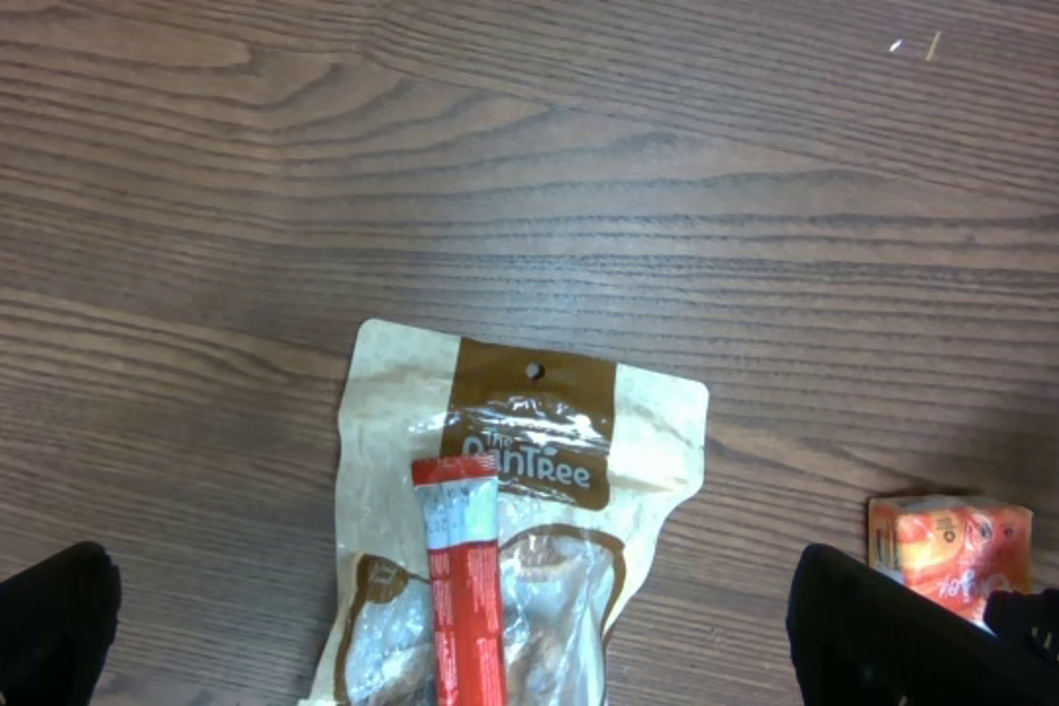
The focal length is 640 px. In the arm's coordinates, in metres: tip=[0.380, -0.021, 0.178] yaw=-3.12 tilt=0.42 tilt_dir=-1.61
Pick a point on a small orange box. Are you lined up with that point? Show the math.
Small orange box: pixel (950, 542)
Where the gripper would land: (433, 423)
Offset right in the image ≈ 0.217 m
Offset up in the image ≈ -0.050 m
Image right, in the arm's axes = (cos(yaw), sin(yaw)) = (cos(-3.12), sin(-3.12)) = (-1.000, -0.022)
Image up, in the arm's axes = (-sin(yaw), cos(yaw)) = (0.022, -1.000)
Move = offset right × image right + offset up × image up = 0.217 × (-1.000, -0.022) + (-0.050) × (0.022, -1.000) = (-0.218, 0.045) m
New position = tip + move = (0.380, -0.021) + (-0.218, 0.045) = (0.162, 0.024) m
Distance to move = √((-0.218)² + 0.045²) = 0.223 m
Lined up (within 0.02 m)? 0.223 ≥ 0.02, so no
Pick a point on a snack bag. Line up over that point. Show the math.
Snack bag: pixel (585, 422)
Where the gripper would land: (433, 423)
Offset right in the image ≈ 0.063 m
Offset up in the image ≈ 0.001 m
Image right, in the arm's axes = (cos(yaw), sin(yaw)) = (cos(-3.12), sin(-3.12)) = (-1.000, -0.022)
Image up, in the arm's axes = (-sin(yaw), cos(yaw)) = (0.022, -1.000)
Move = offset right × image right + offset up × image up = 0.063 × (-1.000, -0.022) + 0.001 × (0.022, -1.000) = (-0.063, -0.002) m
New position = tip + move = (0.380, -0.021) + (-0.063, -0.002) = (0.317, -0.023) m
Distance to move = √((-0.063)² + (-0.002)²) = 0.063 m
Lined up already (within 0.02 m)? 0.063 ≥ 0.02, so no
